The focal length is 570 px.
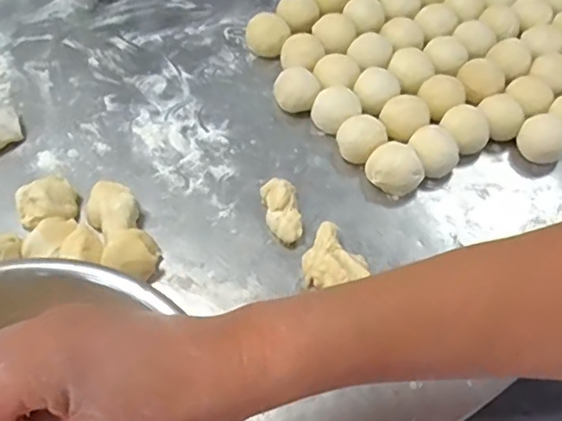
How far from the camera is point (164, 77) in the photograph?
0.595m

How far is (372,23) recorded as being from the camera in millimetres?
608

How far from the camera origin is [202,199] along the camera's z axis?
518 mm

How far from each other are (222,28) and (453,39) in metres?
0.249

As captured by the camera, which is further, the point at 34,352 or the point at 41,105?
the point at 41,105

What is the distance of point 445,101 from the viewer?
1.794ft

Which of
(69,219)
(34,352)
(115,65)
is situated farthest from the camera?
(115,65)

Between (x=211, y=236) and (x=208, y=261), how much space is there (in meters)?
0.024

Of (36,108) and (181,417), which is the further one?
(36,108)

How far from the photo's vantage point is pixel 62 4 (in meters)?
0.651

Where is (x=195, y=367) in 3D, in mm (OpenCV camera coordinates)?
(-38, 70, 258)

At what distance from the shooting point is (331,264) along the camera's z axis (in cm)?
45.8

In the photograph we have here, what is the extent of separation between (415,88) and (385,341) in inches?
13.68

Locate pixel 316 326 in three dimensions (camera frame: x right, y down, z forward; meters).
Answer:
(0.017, 0.056, 0.274)

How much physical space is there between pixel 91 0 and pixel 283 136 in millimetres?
292

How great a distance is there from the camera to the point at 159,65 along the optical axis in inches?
23.79

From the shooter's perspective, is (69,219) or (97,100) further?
(97,100)

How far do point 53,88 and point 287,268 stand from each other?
30.8 cm

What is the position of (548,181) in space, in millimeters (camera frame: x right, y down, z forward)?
(250, -27, 522)

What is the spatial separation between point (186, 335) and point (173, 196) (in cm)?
26.3

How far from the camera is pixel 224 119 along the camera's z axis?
56.4 centimetres

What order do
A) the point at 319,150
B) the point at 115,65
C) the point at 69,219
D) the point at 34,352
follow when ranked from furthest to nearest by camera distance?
1. the point at 115,65
2. the point at 319,150
3. the point at 69,219
4. the point at 34,352

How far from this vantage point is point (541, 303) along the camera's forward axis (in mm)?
273
